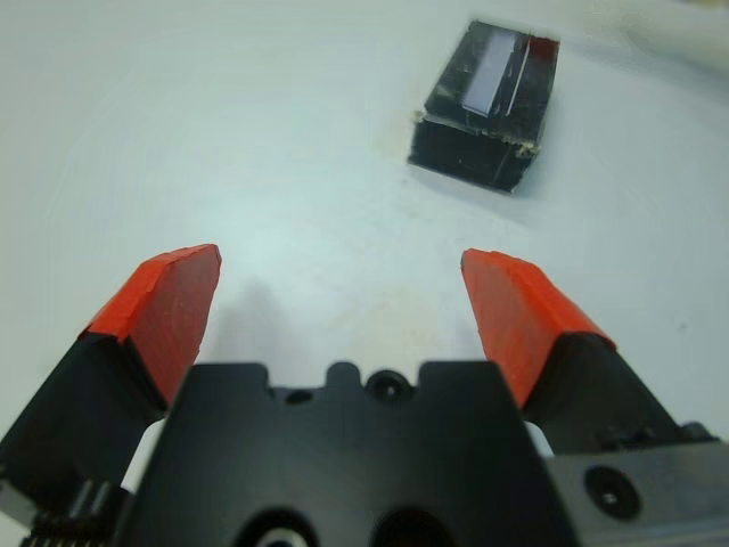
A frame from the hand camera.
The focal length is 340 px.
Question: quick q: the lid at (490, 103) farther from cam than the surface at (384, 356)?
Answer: yep

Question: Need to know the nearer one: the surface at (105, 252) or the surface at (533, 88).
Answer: surface at (105, 252)

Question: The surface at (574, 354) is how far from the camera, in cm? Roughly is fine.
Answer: 7

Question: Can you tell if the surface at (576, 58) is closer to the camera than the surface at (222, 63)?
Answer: nope

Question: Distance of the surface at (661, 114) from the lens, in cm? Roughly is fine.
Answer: 22

